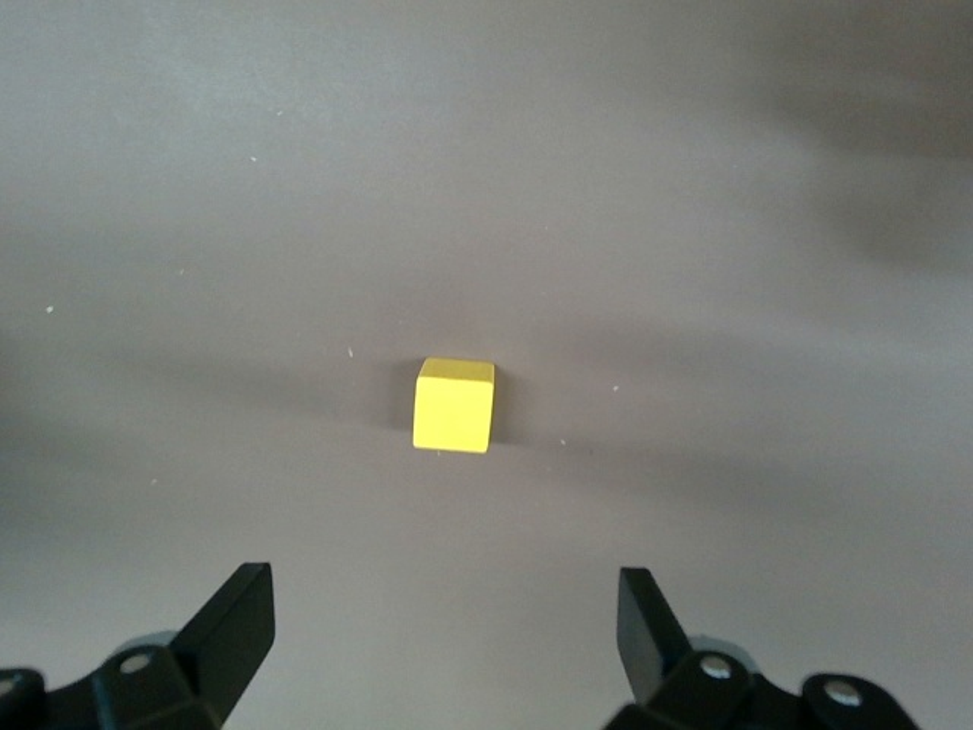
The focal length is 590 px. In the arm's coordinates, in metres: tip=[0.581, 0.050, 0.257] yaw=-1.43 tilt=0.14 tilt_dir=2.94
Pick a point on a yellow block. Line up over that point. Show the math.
Yellow block: at (453, 388)
Going straight down, the gripper lands at: (487, 366)
Offset right in the image ≈ -0.021 m
Offset up in the image ≈ -0.008 m
Image right, in the arm's axes = (cos(yaw), sin(yaw)) = (cos(-1.43), sin(-1.43)) = (0.140, -0.990)
Image up, in the arm's axes = (-sin(yaw), cos(yaw)) = (0.990, 0.140)
Move = offset right × image right + offset up × image up = -0.021 × (0.140, -0.990) + (-0.008) × (0.990, 0.140) = (-0.011, 0.020) m
New position = tip + move = (0.581, 0.050) + (-0.011, 0.020) = (0.570, 0.070) m
Distance to move = √((-0.011)² + 0.020²) = 0.023 m
Already lined up (within 0.02 m)? 0.023 ≥ 0.02, so no
